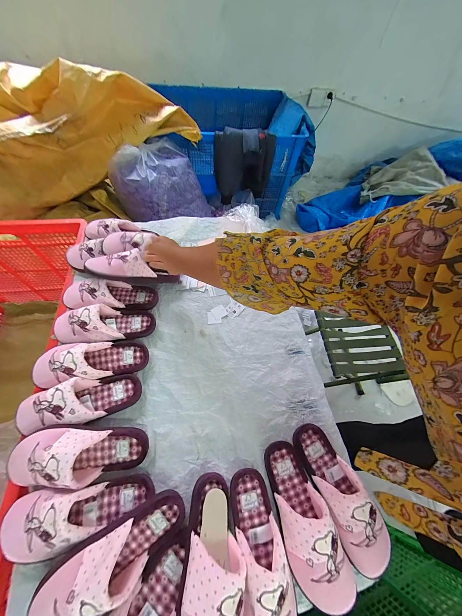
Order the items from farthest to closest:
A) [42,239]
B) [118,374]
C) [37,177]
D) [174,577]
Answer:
1. [37,177]
2. [42,239]
3. [118,374]
4. [174,577]

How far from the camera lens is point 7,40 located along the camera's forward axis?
125.1cm

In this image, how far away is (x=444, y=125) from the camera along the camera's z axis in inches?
63.25

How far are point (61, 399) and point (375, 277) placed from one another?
574mm

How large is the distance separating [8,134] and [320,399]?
57.70 inches

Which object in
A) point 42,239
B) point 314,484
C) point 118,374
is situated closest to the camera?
point 314,484

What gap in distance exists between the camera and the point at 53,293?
106.2cm

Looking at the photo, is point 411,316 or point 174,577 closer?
point 411,316

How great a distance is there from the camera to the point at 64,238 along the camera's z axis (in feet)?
2.605

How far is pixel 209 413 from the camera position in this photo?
0.511m

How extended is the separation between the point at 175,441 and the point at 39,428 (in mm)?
271

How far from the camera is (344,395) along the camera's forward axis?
106.5 cm

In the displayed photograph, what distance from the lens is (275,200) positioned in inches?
58.96

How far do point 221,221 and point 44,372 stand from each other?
0.683 metres

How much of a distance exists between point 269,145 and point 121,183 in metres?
0.772

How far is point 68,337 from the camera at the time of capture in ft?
1.736

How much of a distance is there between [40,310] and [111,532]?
45.04 inches

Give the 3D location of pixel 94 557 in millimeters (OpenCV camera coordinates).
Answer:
(-214, 389, 328)

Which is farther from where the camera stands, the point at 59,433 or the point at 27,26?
the point at 27,26

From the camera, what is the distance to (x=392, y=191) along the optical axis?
1.513 meters

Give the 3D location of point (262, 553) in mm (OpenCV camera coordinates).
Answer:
(55, 436, 380)

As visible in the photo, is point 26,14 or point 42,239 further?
point 26,14

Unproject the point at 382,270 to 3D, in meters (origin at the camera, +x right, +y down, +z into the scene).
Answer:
(0.127, -0.032, 0.187)
